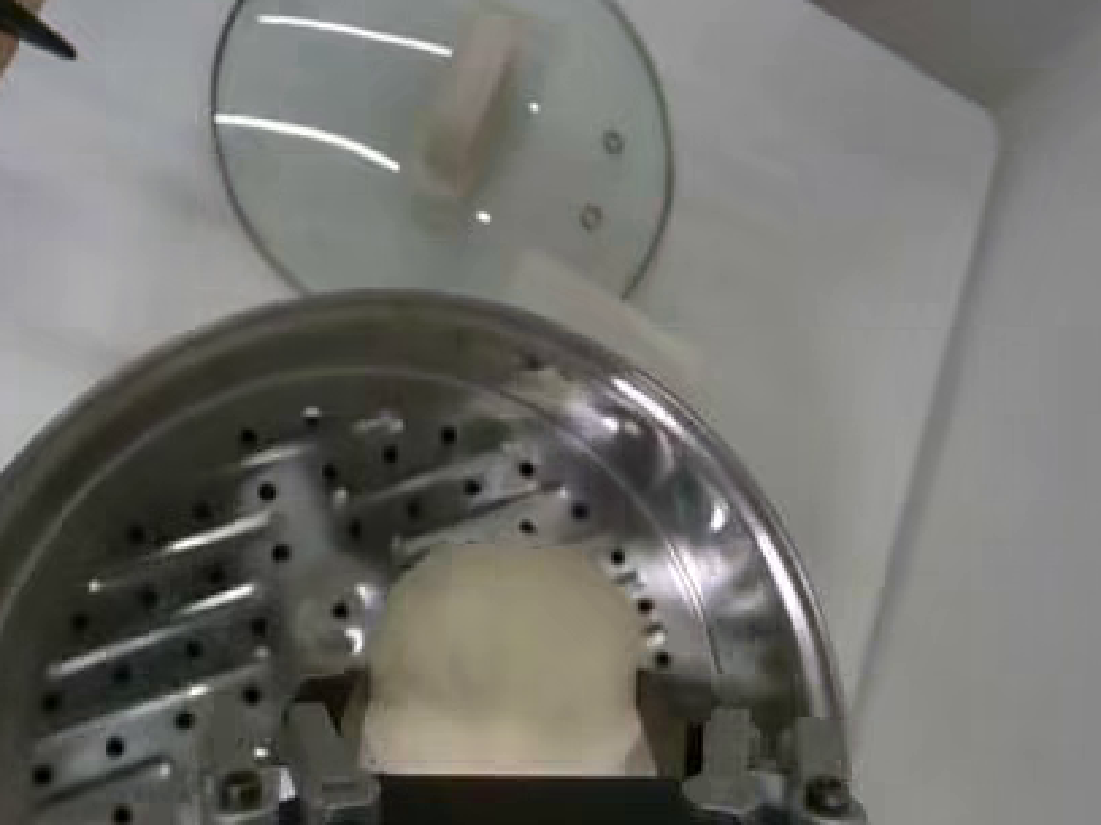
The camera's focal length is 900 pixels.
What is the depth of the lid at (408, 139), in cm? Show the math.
Physical span ≈ 28.0 cm
Opposite edges: (215, 139), (666, 139)
Apparent span = 666 - 215 = 451 px
Distance from the camera = focal length × physical span / apparent span = 900 × 28.0 / 451 = 55.9 cm
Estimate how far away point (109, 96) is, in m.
0.50
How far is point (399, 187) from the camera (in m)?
0.52
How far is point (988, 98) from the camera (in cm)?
69.2
